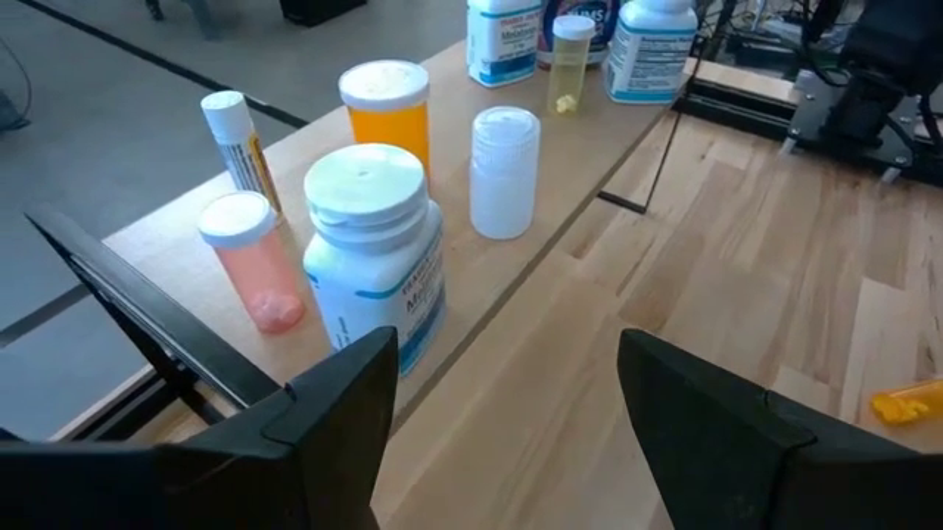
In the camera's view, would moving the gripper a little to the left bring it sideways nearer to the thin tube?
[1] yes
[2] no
[1]
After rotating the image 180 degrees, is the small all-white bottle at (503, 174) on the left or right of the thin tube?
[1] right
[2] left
[2]
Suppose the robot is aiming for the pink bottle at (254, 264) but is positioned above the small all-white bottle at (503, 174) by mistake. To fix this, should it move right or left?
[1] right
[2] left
[2]
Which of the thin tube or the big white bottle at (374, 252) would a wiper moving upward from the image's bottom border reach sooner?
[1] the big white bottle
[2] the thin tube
[1]
